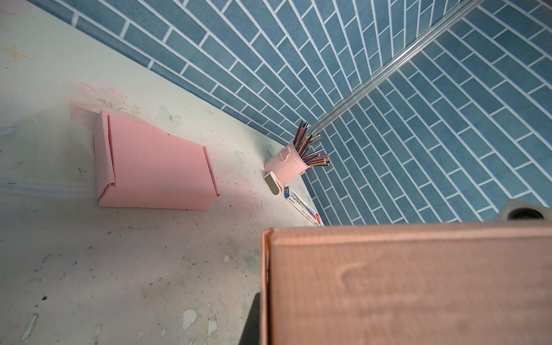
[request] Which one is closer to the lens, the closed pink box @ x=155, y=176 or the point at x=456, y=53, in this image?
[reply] closed pink box @ x=155, y=176
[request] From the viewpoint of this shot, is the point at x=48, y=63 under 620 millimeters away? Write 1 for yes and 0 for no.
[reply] 1
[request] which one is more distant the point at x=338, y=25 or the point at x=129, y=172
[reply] point at x=338, y=25
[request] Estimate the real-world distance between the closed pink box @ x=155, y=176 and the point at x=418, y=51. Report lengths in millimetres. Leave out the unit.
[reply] 936
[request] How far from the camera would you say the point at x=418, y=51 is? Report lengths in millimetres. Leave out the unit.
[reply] 700
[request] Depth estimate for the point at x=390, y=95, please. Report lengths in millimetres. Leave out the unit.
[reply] 743
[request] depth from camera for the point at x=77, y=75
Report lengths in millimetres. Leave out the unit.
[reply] 289
